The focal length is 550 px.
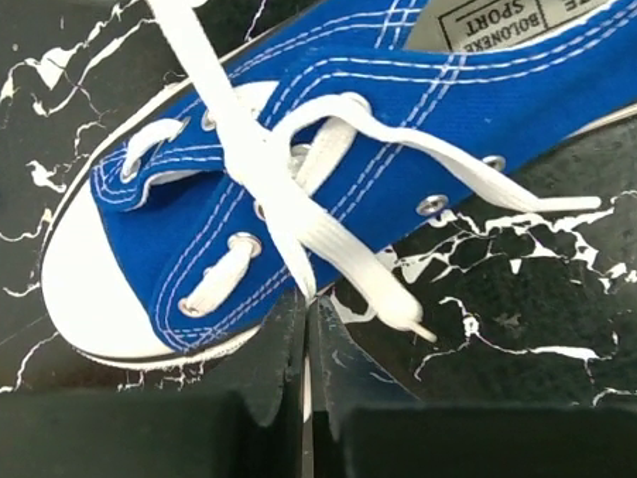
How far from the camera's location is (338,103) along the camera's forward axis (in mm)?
118

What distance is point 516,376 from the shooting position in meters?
0.183

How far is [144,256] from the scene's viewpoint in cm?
17.6

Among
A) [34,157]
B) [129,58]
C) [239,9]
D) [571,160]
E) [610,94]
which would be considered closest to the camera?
[610,94]

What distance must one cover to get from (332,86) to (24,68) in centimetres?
18.4

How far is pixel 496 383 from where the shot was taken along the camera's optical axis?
18.6 cm

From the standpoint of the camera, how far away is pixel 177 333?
0.594 feet

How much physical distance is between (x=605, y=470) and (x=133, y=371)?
0.241 m

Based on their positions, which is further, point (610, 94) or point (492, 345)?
point (492, 345)

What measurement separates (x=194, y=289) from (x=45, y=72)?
0.137 m

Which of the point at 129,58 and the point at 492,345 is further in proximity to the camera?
the point at 129,58

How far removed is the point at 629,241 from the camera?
0.536 feet

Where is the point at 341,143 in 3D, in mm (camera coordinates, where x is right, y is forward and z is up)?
(5, 124, 22)

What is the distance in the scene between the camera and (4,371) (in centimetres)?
27.9

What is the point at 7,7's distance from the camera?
0.778 ft

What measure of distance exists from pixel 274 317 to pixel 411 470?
8.3cm

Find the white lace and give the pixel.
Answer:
(290, 210)

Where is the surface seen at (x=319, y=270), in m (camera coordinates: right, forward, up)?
(0.000, 0.149, -0.009)
